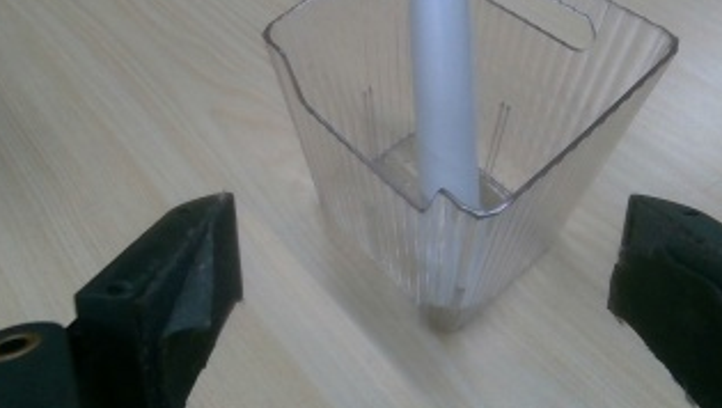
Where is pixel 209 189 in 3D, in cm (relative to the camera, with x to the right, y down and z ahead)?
(-8.1, -0.8, 27.0)

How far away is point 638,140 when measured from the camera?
27.3 cm

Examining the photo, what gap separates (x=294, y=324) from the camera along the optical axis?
0.742ft

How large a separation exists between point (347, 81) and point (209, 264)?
0.495 feet

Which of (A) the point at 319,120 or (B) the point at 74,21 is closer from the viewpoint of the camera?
(A) the point at 319,120

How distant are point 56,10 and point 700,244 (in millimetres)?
432

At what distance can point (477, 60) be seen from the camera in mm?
220

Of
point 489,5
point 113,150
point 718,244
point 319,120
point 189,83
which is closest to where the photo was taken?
point 718,244

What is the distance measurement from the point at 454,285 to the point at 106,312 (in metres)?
0.13

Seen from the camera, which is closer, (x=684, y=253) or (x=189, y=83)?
(x=684, y=253)

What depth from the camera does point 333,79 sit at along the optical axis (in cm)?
21.4

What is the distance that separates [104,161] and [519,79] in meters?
0.23

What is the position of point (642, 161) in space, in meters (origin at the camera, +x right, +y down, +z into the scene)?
(0.155, -0.023, 0.265)

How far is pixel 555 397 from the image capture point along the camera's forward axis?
202 mm

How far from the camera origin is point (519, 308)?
0.22m

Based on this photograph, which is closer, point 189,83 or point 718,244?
point 718,244

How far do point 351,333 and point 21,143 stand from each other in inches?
8.97

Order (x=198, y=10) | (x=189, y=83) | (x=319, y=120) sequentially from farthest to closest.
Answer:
1. (x=198, y=10)
2. (x=189, y=83)
3. (x=319, y=120)

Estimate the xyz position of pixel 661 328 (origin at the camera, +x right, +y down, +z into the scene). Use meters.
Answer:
(0.052, 0.021, 0.084)

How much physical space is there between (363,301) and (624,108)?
136mm

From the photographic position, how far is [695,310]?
0.248 ft

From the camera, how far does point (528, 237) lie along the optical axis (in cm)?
17.8

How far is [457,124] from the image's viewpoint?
190mm
